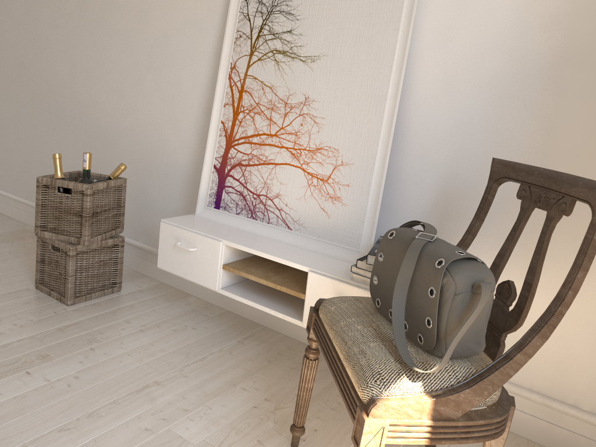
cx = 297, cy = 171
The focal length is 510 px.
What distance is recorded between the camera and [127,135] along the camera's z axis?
274 centimetres

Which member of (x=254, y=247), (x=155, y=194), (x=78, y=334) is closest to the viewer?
(x=254, y=247)

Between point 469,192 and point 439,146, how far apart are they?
19cm

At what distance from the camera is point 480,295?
1065 millimetres

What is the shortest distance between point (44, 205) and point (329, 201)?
130 cm

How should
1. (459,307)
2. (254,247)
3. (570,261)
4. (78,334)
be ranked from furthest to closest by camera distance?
(78,334) → (254,247) → (570,261) → (459,307)

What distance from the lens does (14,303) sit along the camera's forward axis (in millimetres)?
2205

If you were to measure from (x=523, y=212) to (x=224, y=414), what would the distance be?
1078 millimetres

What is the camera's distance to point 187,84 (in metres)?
2.46

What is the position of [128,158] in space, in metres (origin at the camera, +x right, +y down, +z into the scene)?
(-0.91, -0.07, 2.74)

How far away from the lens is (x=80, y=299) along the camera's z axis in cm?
228

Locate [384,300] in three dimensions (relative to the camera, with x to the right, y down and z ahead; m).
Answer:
(0.21, 0.32, 1.26)

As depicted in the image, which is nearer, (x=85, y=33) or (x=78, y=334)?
(x=78, y=334)

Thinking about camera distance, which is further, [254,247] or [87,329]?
[87,329]

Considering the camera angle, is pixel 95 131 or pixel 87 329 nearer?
pixel 87 329

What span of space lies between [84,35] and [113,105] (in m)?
0.47

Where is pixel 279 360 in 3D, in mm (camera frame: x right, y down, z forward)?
(-70, 724, 1970)

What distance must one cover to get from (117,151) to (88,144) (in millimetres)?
271

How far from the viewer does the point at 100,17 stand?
281 centimetres

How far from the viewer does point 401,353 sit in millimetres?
1062

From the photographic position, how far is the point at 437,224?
1.79m

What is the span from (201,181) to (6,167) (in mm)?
2010

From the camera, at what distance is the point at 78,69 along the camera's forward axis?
2955 millimetres
